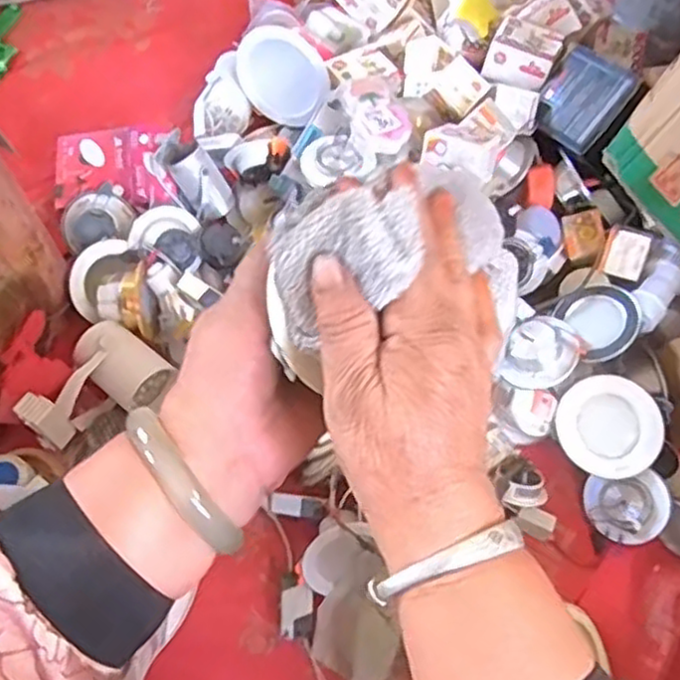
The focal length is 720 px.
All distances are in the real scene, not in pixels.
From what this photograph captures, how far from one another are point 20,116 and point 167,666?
79.9 centimetres

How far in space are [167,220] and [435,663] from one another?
730mm

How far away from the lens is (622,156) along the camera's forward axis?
80.8cm

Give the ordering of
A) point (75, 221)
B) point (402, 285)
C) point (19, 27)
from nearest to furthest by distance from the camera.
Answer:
point (402, 285)
point (75, 221)
point (19, 27)

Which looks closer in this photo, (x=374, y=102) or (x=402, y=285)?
(x=402, y=285)

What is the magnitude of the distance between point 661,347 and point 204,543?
0.673 m

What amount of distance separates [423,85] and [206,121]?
30.7cm

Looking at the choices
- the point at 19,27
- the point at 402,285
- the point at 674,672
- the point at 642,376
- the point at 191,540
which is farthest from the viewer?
the point at 19,27

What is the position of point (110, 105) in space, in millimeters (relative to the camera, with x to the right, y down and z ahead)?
(-353, -361, 1105)

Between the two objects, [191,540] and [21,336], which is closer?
[191,540]

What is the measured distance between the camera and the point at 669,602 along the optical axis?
2.520 ft

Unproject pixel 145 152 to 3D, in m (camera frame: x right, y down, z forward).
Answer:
(-0.256, -0.247, 0.945)

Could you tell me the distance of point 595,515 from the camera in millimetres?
806

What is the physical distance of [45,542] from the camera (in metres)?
0.277

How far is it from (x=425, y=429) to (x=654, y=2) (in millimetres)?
1058

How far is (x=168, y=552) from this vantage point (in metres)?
0.301

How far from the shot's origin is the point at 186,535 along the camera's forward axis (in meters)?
0.302

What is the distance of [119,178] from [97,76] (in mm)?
263

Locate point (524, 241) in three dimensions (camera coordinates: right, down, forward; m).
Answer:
(0.222, -0.119, 0.863)

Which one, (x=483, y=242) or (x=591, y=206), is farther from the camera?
(x=591, y=206)

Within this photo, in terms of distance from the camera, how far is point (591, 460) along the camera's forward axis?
794mm

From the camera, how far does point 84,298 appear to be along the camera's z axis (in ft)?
2.862

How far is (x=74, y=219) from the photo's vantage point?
0.929 metres
